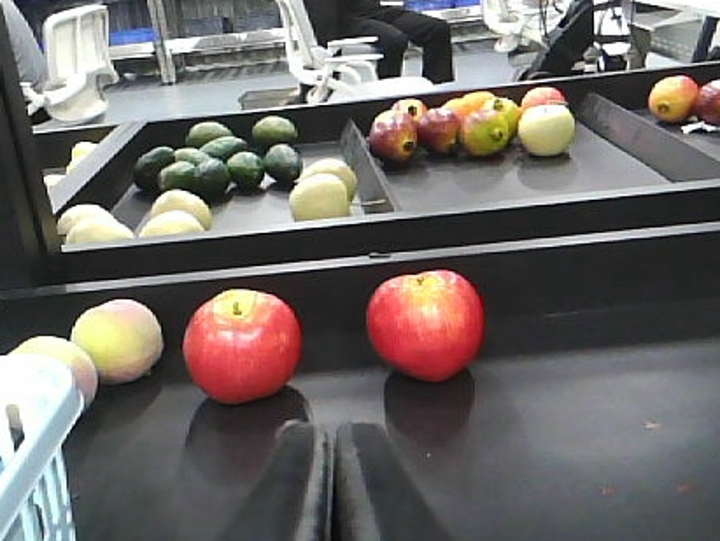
Q1. I need to know which of the spot at pixel [396, 193] and the spot at pixel [158, 384] is farther from the camera. Answer in a sentence.
A1. It's the spot at pixel [396, 193].

Q2. The spot at pixel [577, 44] closer than the spot at pixel [338, 333]? (yes/no)
A2. No

Q3. please estimate depth for the spot at pixel [400, 342]
(in centimetres) Tell me briefly.
A3. Depth: 69.6 centimeters.

